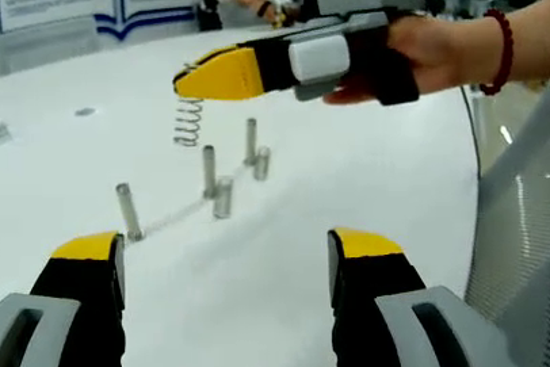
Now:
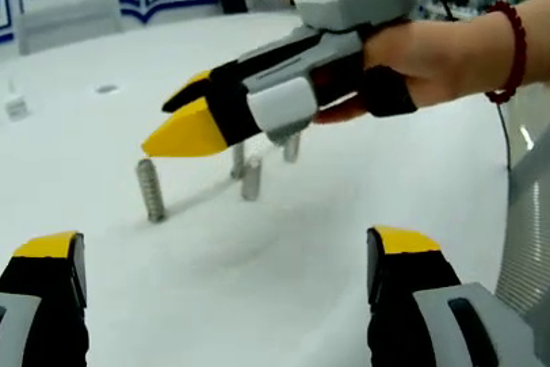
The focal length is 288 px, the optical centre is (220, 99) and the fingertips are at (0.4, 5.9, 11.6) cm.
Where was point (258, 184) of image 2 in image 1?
[229, 203]
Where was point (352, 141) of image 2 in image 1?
[321, 159]
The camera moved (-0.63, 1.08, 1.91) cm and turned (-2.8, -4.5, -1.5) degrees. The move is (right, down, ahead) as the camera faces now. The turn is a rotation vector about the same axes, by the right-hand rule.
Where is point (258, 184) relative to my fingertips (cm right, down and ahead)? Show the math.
Match in image 1: (229, 203)
Lens distortion: small
With the camera's turn undone = (229, 203) rotated by (2.8, 4.5, 1.5) degrees = (249, 188)
Disparity in x = 249 - 258 = -9 px, too small to triangulate
Depth by eye ~ 25.6 cm
Right of the camera ~ 3.5 cm
Down from the camera ~ 7.9 cm
Offset = (right, down, depth) - fingertips = (3.5, 7.9, 25.6) - (0.4, 5.9, 11.6) = (3.1, 2.0, 14.0) cm
Would closing now pinch that exact spot? no
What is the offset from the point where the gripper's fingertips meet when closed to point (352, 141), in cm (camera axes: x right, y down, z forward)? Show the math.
Match in image 1: (321, 159)
Lens distortion: too large to triangulate
Depth by eye ~ 32.2 cm
Right of the camera ~ 16.1 cm
Down from the camera ~ 5.2 cm
Offset = (right, down, depth) - fingertips = (16.1, 5.2, 32.2) - (0.4, 5.9, 11.6) = (15.7, -0.7, 20.6) cm
Would closing now pinch that exact spot? no
